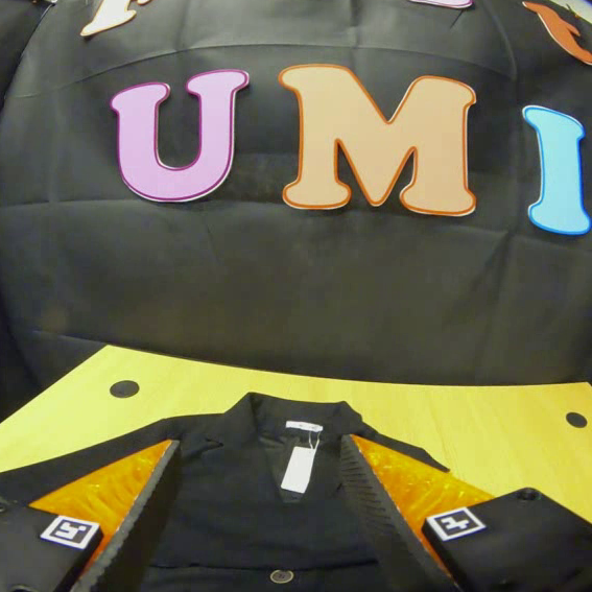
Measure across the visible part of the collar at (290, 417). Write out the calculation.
Real size ~ 20.9 cm
Edges: (217, 418), (360, 417)
Size in pixels = sqrt((360 - 217)**2 + (418 - 417)**2) = 143 px
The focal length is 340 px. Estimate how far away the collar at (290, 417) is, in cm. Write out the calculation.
Depth = focal length * real size / size in pixels = 340 * 20.9 / 143 = 49.7 cm
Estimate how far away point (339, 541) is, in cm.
27.8
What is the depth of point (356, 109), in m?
0.452
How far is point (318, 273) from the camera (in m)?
0.609
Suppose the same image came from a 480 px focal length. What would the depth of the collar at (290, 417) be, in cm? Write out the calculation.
Depth = focal length * real size / size in pixels = 480 * 20.9 / 143 = 70.2 cm
